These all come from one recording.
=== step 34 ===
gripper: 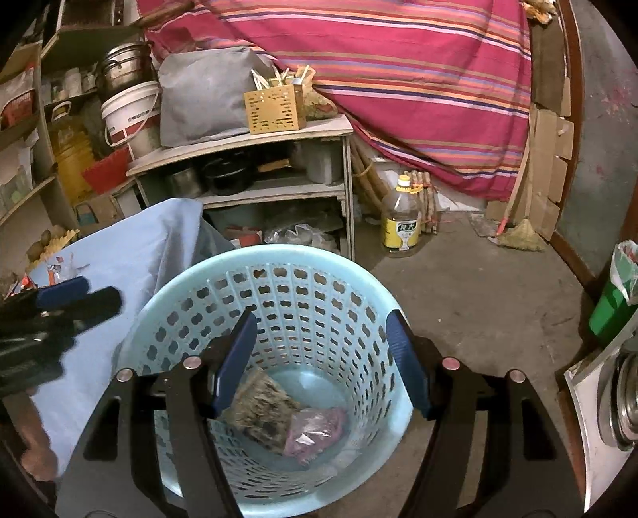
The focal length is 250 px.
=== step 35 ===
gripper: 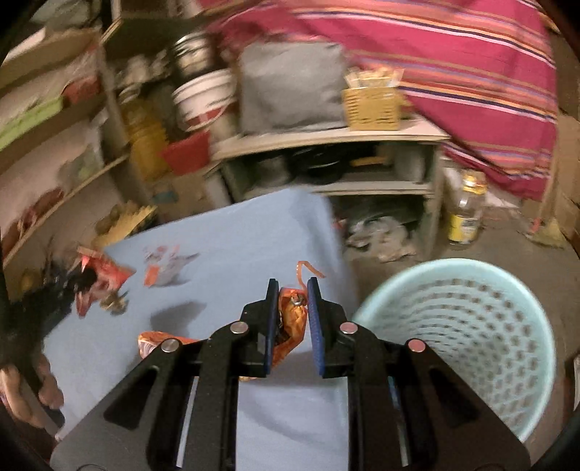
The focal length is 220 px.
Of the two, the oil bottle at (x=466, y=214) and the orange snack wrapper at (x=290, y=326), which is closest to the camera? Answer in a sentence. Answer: That's the orange snack wrapper.
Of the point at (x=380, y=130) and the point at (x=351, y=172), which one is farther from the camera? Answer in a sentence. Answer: The point at (x=351, y=172) is the more distant one.
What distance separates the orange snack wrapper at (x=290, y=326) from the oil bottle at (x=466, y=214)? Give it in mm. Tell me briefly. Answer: 981 millimetres
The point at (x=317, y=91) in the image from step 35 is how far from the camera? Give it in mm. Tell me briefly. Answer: Roughly 602 millimetres.
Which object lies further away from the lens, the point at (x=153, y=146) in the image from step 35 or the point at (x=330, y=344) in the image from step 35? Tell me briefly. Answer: The point at (x=153, y=146) in the image from step 35.
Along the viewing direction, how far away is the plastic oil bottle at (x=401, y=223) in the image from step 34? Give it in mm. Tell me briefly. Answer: About 900 millimetres.
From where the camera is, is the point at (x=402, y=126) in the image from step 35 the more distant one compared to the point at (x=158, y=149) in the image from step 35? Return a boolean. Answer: False
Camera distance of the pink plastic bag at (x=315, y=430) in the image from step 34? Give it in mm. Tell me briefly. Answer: 257 millimetres.
